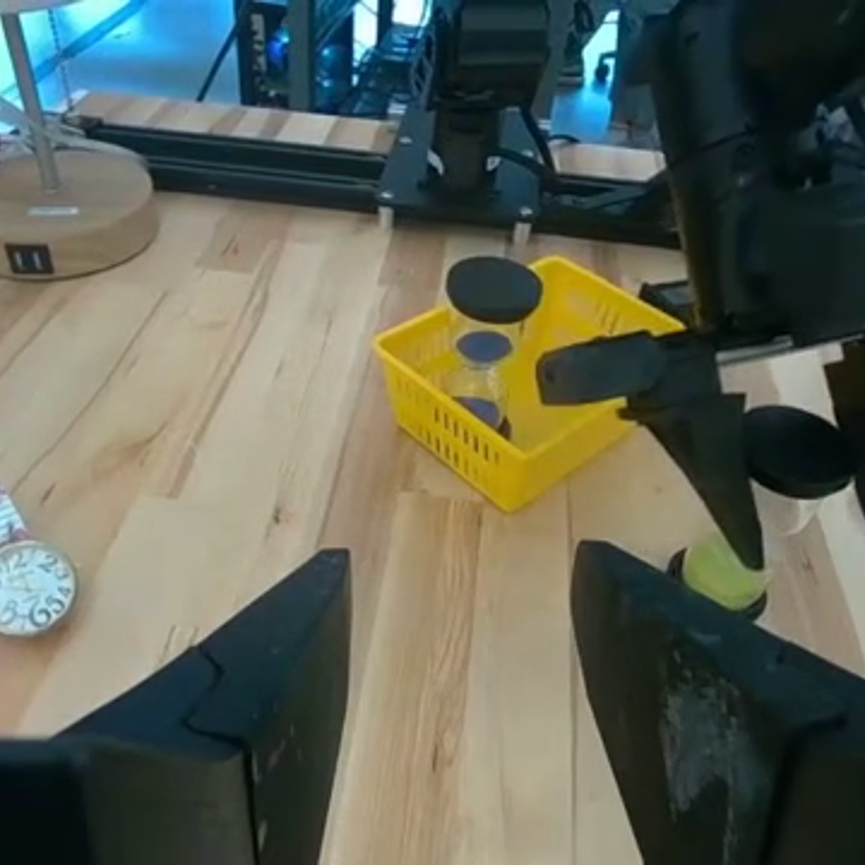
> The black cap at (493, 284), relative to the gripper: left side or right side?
Right
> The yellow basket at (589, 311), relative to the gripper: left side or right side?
Right
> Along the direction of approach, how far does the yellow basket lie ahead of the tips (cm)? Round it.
Around 37 cm
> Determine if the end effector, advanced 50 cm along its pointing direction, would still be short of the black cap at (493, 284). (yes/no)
No
